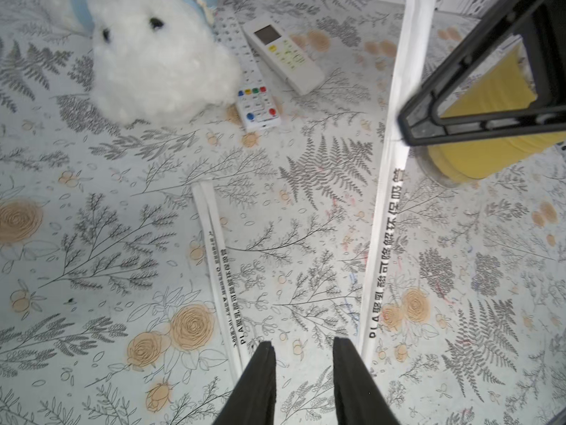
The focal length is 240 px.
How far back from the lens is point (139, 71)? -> Around 224mm
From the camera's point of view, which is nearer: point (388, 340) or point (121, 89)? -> Point (121, 89)
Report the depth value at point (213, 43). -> Around 256mm
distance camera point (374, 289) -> Around 126mm
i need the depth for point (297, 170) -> Around 314mm
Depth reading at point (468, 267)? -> Around 326mm
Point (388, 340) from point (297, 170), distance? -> Around 221mm
